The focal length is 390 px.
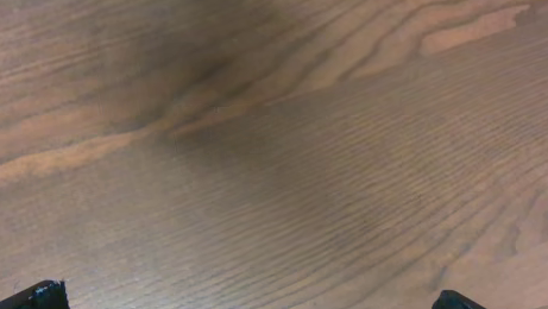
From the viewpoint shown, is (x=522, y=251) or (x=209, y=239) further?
(x=522, y=251)

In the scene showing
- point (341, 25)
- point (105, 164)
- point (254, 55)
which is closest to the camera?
point (105, 164)

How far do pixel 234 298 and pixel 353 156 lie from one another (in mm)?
143

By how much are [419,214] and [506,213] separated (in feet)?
0.256

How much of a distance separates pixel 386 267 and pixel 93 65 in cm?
27.4

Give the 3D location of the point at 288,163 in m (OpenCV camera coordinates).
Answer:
(0.011, 0.007, 0.302)

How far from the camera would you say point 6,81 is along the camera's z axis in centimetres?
27.4

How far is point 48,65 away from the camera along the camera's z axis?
28.3 centimetres

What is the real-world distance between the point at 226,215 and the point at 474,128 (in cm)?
22.3

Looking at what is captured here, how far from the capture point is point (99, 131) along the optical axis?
28.0 cm

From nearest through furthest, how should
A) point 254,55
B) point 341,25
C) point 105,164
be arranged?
1. point 105,164
2. point 254,55
3. point 341,25

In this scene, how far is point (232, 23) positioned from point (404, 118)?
0.162 metres

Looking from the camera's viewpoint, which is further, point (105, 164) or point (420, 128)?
point (420, 128)

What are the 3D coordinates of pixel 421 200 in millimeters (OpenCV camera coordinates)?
(118, 37, 316)

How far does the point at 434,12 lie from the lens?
14.06 inches

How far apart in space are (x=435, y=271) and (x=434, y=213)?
4.6 centimetres

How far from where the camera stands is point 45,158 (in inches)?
10.56

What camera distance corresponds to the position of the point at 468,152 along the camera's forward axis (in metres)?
0.333

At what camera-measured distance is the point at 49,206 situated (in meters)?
0.262

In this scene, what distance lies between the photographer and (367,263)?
0.974 feet

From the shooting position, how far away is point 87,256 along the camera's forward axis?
0.852 ft

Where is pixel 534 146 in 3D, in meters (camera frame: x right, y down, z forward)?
(0.223, -0.006, 0.347)

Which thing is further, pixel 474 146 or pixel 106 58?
pixel 474 146
